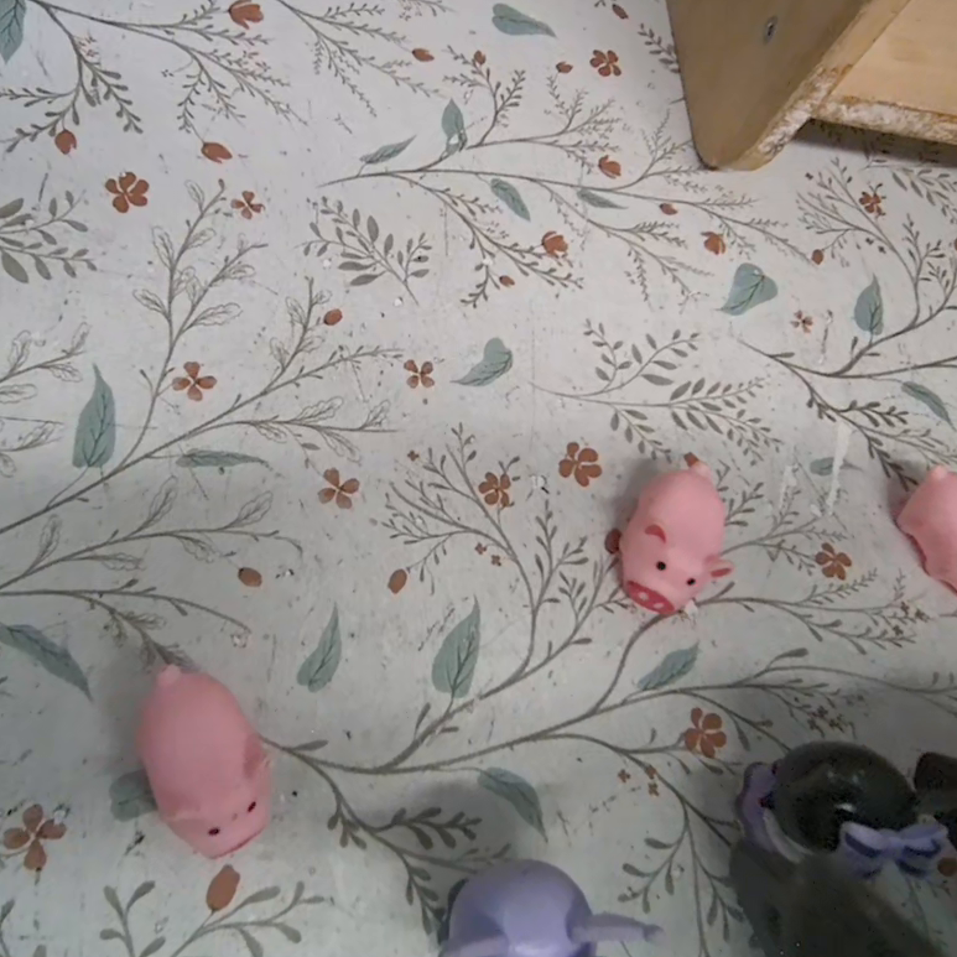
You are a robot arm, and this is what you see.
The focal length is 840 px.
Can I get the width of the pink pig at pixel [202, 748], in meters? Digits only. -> 0.031
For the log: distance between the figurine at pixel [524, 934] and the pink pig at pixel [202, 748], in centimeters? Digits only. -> 9.2
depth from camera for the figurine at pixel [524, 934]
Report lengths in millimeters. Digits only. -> 202
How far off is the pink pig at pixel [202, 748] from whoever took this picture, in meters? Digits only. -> 0.226
